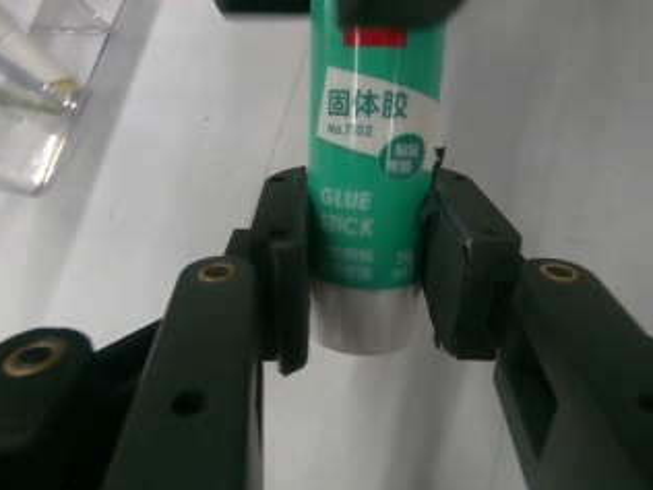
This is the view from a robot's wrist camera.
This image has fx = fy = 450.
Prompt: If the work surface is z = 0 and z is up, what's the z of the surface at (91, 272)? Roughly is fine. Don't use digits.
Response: Zero centimetres.

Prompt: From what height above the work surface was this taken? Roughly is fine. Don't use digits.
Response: Thirteen centimetres.

